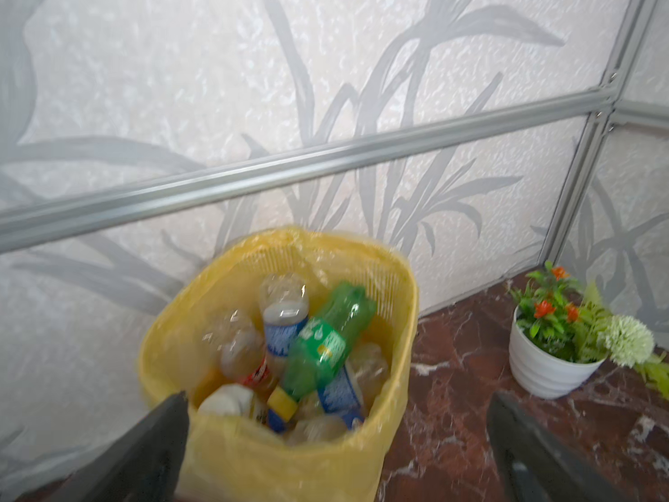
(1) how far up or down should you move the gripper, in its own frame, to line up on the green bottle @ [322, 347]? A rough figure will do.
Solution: It's 6 in down in the gripper's frame.
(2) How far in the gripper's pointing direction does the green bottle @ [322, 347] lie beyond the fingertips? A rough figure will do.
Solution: 7 in ahead.
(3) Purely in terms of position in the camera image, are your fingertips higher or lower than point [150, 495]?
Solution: In the camera image, the fingertips appear higher than point [150, 495].
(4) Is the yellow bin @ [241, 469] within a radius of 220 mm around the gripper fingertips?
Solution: Yep.
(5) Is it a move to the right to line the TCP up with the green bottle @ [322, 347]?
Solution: Nope.
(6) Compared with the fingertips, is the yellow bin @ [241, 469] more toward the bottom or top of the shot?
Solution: The yellow bin @ [241, 469] is nearer the bottom of the shot than the fingertips.
